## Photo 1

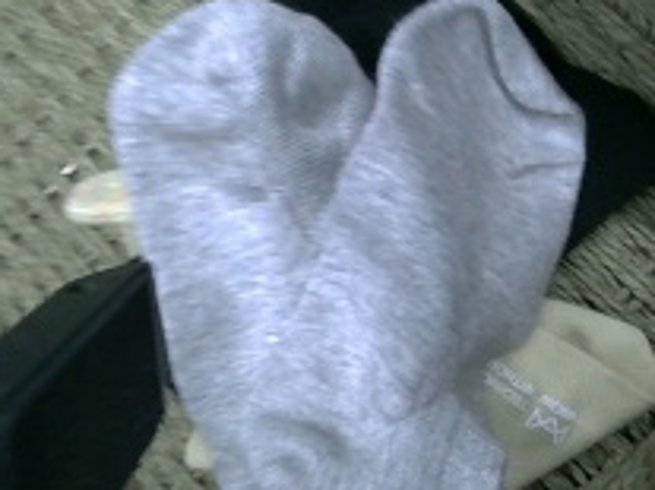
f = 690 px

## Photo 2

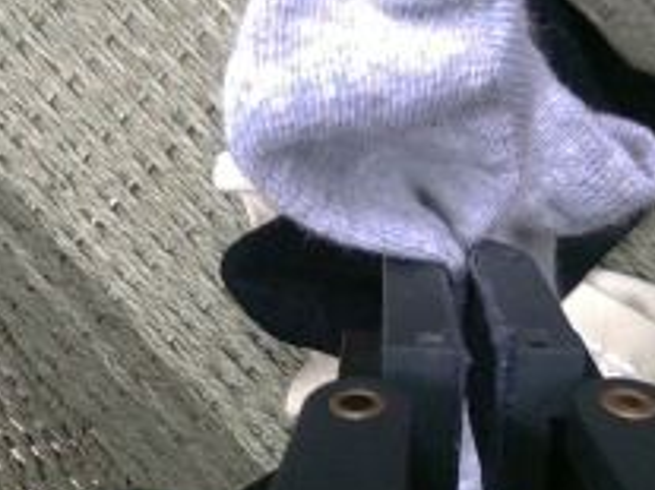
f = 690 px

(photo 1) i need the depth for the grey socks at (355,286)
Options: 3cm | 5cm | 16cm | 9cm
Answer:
16cm
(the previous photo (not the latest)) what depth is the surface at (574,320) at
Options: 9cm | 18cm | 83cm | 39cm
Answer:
18cm
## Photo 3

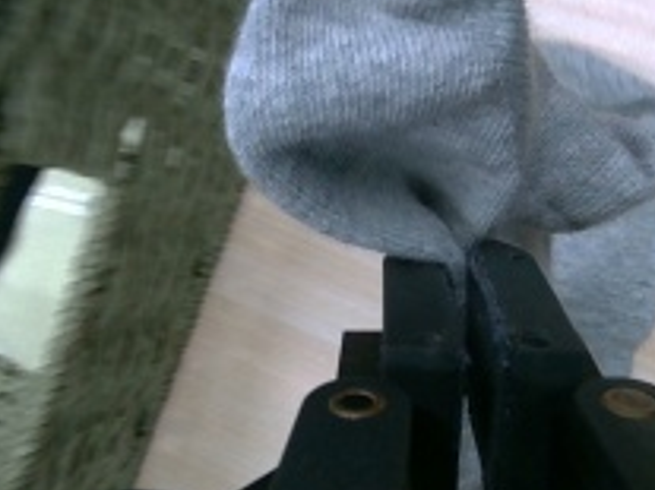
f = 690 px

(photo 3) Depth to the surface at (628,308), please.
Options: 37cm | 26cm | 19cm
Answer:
19cm
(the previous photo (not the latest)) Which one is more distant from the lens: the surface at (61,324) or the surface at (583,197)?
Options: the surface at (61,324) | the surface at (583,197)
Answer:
the surface at (61,324)
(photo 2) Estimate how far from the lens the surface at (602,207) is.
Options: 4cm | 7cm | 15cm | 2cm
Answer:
15cm
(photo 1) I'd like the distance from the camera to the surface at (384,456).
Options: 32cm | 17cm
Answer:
17cm
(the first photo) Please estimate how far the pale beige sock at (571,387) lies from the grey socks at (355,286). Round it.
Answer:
7cm.
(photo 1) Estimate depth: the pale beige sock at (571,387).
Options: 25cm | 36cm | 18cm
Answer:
18cm
